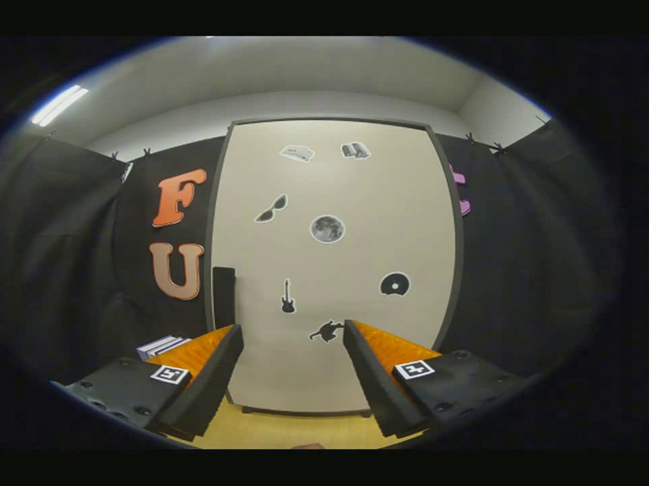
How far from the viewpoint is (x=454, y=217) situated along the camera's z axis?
1.069 ft

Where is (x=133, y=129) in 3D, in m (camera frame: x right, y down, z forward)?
(-2.000, -1.516, 1.404)

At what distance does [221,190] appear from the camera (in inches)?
13.65

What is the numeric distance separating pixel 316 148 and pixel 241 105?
1.74 metres

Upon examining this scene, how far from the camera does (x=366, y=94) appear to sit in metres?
1.50

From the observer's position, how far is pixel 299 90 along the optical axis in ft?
4.92

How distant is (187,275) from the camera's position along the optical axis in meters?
0.77

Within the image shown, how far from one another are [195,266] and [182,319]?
0.957 ft

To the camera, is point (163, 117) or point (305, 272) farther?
point (163, 117)

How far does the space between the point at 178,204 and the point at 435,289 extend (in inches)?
39.29

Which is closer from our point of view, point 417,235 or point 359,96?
point 417,235

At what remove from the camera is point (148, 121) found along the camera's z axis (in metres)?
1.42

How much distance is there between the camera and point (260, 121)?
377mm

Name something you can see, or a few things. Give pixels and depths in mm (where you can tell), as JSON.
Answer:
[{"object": "white ceiling", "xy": [293, 64]}, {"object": "light wood-coloured table", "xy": [286, 432]}, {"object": "long ceiling light", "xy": [59, 104]}, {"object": "pale room wall", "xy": [178, 125], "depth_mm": 1414}, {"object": "black cloth wall", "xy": [502, 270]}]

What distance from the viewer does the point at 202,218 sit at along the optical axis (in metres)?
0.79

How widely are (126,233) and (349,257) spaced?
1140mm

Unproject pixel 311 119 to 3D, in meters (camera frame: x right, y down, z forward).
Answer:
(-0.014, -0.280, 0.375)

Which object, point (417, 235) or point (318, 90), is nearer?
point (417, 235)
